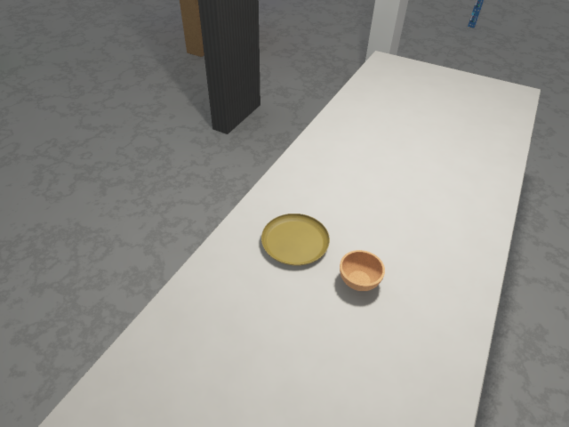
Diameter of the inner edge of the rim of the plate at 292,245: 145 millimeters
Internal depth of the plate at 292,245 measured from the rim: 12 millimeters
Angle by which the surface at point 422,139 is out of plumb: 90 degrees
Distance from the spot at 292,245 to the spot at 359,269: 153 millimeters
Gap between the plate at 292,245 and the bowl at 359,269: 48 millimeters
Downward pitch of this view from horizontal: 45 degrees
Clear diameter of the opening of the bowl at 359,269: 79 millimeters
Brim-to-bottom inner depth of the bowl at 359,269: 39 millimeters
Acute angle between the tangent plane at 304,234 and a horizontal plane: 0 degrees
